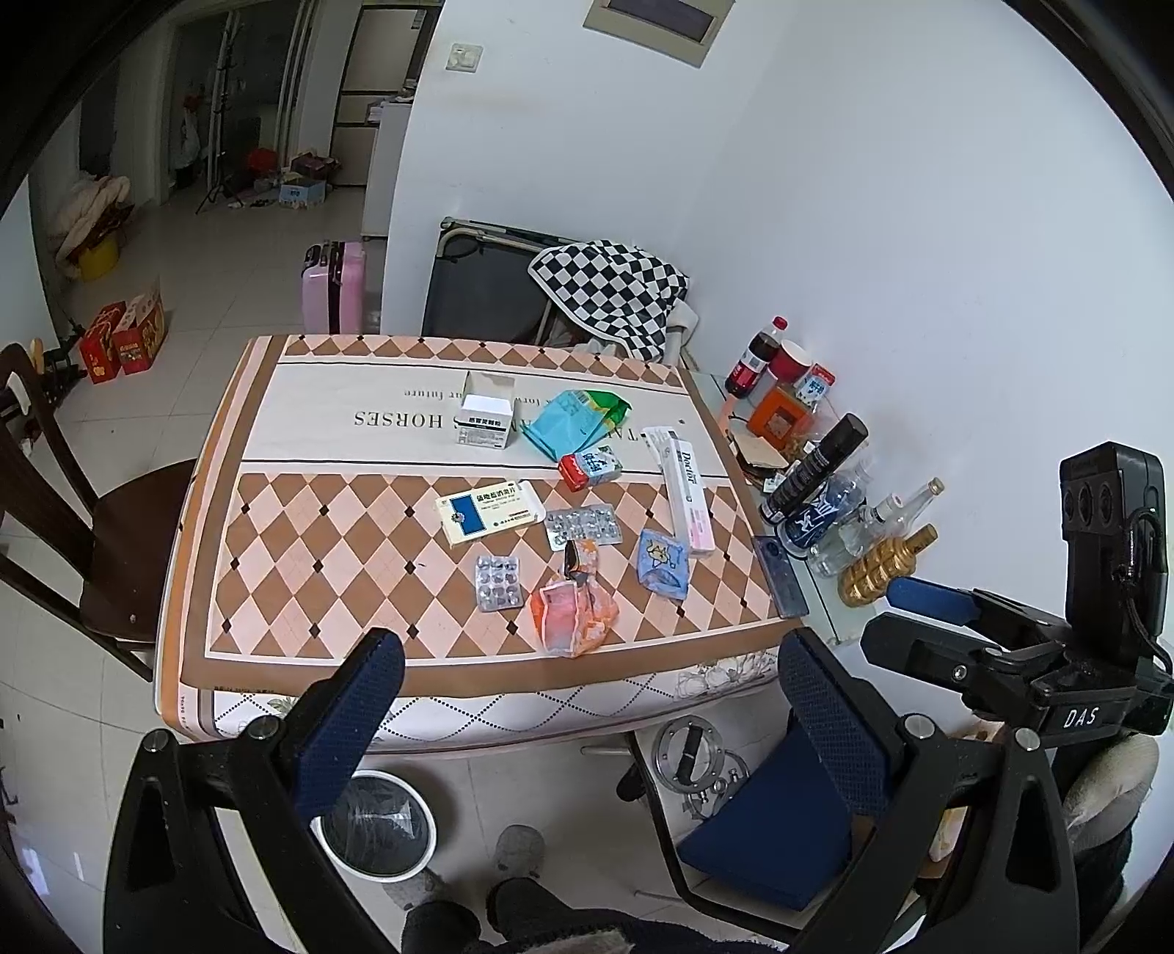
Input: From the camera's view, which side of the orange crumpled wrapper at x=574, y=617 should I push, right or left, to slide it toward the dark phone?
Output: left
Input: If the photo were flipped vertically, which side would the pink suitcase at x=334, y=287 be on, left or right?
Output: left
